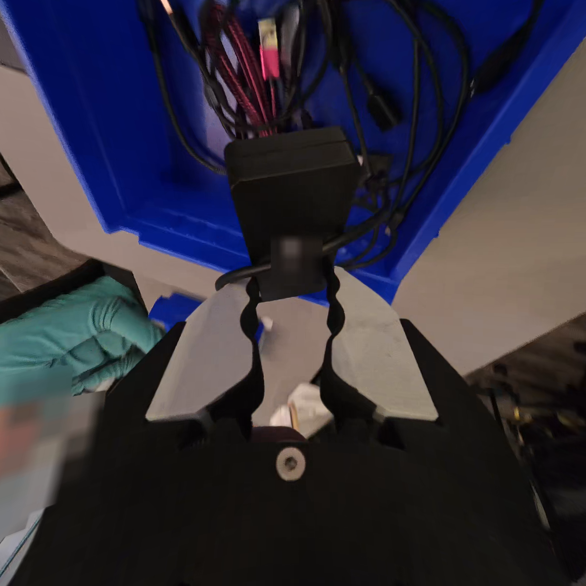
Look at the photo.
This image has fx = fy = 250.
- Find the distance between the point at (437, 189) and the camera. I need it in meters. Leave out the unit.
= 0.199
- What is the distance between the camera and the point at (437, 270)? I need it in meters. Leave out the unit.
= 0.290
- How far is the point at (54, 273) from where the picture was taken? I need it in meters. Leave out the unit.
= 2.119
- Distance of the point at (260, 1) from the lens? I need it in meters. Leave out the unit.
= 0.168
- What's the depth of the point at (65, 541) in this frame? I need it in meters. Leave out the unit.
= 0.042
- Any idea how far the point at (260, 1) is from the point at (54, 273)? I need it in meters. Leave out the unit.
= 2.817
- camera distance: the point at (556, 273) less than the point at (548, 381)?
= yes
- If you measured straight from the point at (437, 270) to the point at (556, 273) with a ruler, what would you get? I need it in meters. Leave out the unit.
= 0.110
